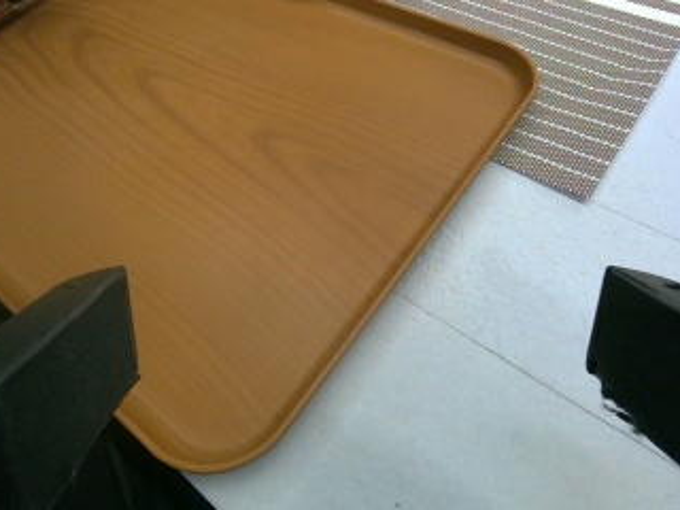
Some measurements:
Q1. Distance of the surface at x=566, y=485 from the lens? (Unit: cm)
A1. ~16.2 centimetres

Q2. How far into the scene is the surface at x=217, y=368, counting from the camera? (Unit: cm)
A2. ~18.5 centimetres

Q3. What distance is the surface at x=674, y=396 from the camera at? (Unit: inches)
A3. ~3.1 inches

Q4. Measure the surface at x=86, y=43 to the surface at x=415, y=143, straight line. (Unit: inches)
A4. ~9.2 inches

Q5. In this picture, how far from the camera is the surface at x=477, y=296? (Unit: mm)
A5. ~199 millimetres

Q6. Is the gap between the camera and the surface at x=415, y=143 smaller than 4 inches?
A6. no

